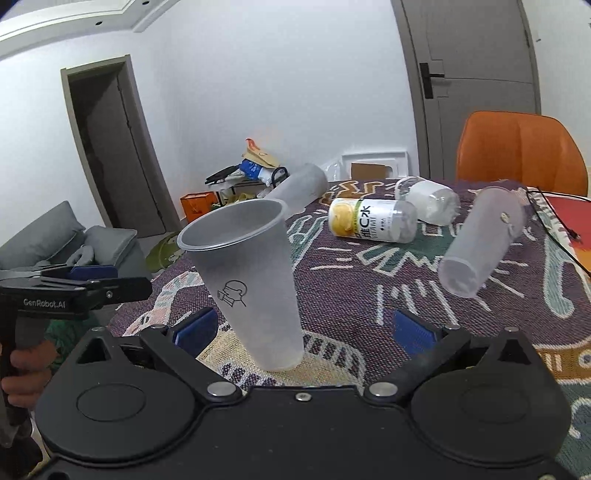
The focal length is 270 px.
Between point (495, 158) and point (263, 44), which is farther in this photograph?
point (263, 44)

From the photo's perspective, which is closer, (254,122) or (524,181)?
(524,181)

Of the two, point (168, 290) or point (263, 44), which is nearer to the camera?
point (168, 290)

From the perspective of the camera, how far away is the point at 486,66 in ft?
3.587

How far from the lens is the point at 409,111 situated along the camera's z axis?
4.905 ft

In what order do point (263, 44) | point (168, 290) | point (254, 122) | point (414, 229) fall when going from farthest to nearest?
1. point (254, 122)
2. point (263, 44)
3. point (168, 290)
4. point (414, 229)

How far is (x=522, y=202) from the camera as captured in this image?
39.2 cm

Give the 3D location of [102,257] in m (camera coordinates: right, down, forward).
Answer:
(-1.242, 0.083, 1.380)

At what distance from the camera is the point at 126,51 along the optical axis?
6.206 feet

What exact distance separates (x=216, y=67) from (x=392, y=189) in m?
2.015

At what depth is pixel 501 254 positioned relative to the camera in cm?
26.1

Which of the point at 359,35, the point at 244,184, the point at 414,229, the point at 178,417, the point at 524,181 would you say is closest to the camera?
the point at 178,417

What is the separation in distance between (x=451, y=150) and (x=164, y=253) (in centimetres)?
249.6

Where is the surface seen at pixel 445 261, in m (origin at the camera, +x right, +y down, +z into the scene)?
(0.151, 0.018, 0.265)

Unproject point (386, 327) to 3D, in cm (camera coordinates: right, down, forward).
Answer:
(8.5, 8.4, 26.1)

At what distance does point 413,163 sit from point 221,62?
1.658 metres

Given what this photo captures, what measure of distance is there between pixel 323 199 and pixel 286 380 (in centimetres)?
43.3

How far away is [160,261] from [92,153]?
1.730 meters

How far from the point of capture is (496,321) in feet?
0.718

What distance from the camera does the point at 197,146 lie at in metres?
2.298

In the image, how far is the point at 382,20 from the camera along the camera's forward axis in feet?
4.007

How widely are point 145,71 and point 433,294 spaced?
303.5 centimetres

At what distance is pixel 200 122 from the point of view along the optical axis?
2147 millimetres
